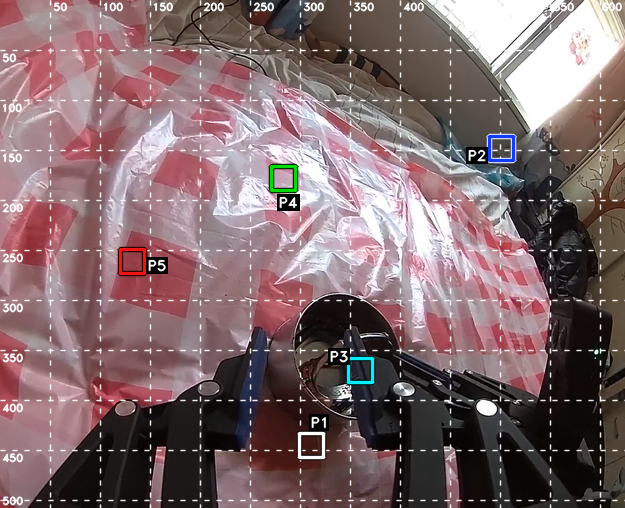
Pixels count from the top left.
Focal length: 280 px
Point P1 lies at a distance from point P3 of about 5.4 inches.
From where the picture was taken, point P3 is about 3.5 inches away.
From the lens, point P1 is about 7.0 inches away.
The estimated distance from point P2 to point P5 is 60.7 inches.
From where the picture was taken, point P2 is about 44.3 inches away.
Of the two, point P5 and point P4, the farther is point P4.
